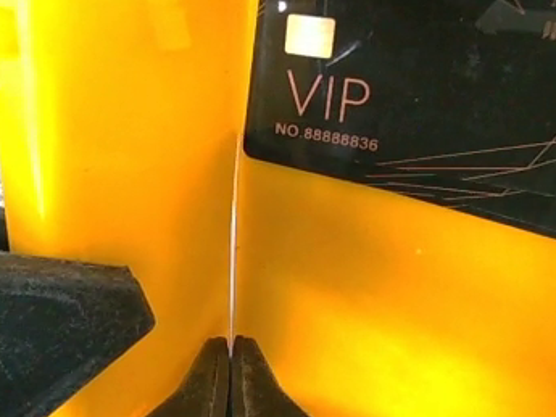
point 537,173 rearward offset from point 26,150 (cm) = 4.5
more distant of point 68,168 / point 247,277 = point 247,277
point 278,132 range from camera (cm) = 15.5
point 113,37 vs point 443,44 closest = point 113,37
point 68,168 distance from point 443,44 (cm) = 8.1
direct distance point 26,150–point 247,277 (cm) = 9.0
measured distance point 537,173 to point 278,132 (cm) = 5.8
